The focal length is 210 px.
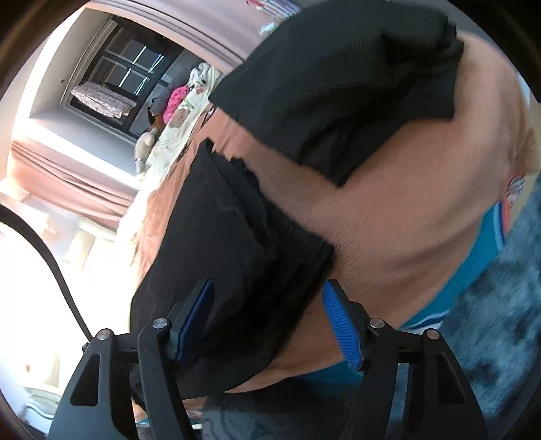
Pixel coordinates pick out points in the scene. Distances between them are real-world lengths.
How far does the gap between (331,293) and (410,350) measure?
52 mm

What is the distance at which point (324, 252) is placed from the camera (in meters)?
0.146

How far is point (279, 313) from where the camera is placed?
0.481 feet

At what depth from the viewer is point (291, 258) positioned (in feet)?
0.481

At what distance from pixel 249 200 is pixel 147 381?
153 millimetres

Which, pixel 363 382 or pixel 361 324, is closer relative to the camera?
pixel 363 382

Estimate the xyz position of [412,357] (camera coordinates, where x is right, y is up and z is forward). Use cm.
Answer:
(5.3, -4.8, 5.3)

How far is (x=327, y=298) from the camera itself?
10.7 cm

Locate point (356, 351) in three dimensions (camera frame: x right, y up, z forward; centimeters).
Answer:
(3.1, -4.4, 6.0)

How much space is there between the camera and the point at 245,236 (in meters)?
0.152

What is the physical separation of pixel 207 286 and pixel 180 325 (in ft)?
0.105

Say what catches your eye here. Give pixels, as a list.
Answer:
- blanket [399, 216]
- pants [230, 243]

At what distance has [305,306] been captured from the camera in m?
0.147

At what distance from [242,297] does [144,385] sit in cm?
9.8

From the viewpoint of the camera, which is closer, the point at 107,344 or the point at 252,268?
the point at 107,344

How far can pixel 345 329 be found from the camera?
0.246ft

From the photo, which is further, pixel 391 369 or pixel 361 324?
pixel 361 324

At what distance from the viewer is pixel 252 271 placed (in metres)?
0.139
